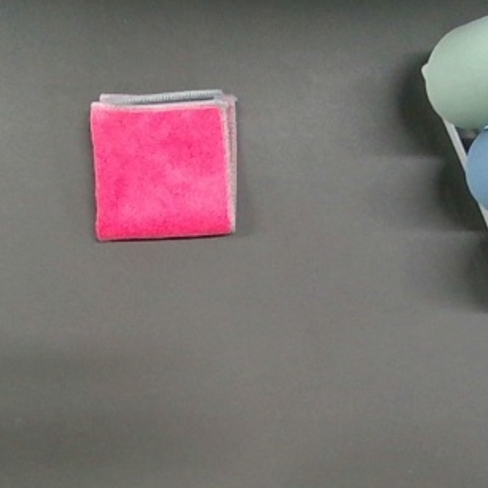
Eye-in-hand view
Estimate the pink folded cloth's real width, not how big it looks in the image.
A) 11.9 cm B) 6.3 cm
A) 11.9 cm

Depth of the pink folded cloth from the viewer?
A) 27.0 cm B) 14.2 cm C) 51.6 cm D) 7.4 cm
C) 51.6 cm

